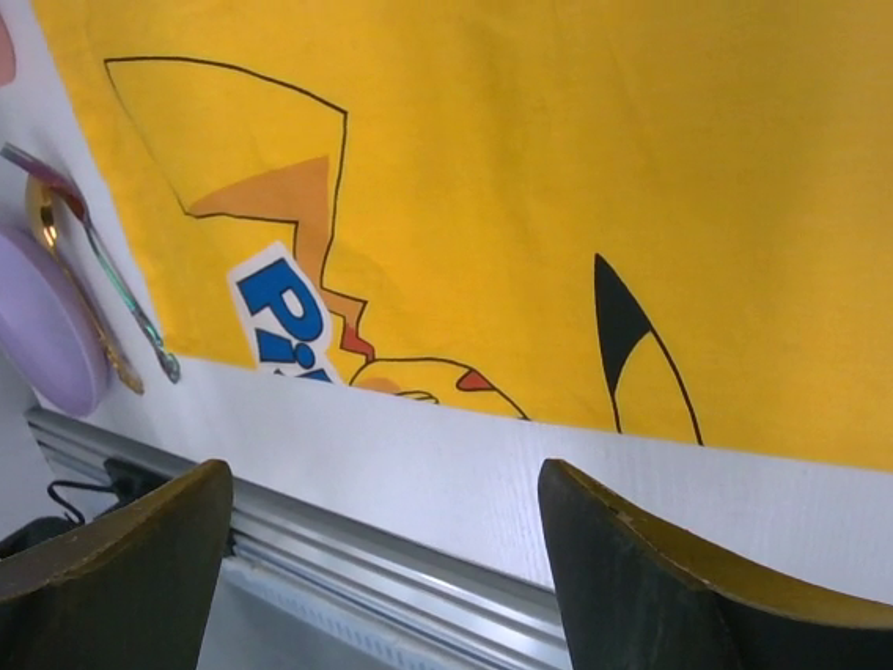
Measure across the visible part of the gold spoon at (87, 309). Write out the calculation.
Physical span: about 18.0 cm
Endpoints: (26, 180), (123, 383)
Span in the image = sqrt((123 - 26)^2 + (383 - 180)^2) = 225 px
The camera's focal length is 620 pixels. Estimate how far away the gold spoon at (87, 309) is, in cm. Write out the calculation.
Distance from the camera = focal length * physical span / span in the image = 620 * 18.0 / 225 = 49.6 cm
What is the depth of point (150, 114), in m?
0.35
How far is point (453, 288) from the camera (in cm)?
28.5
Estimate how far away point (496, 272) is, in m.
0.27
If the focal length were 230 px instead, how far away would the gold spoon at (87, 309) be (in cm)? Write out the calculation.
Distance from the camera = focal length * physical span / span in the image = 230 * 18.0 / 225 = 18.4 cm
